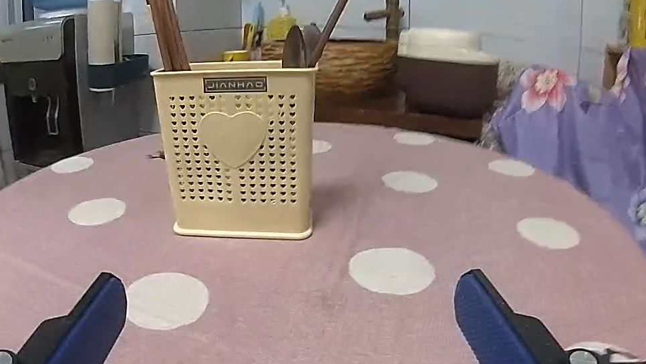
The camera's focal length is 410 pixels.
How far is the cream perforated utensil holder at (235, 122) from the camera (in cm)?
36.3
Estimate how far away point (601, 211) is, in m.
0.388
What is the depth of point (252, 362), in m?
0.228
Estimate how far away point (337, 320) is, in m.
0.266
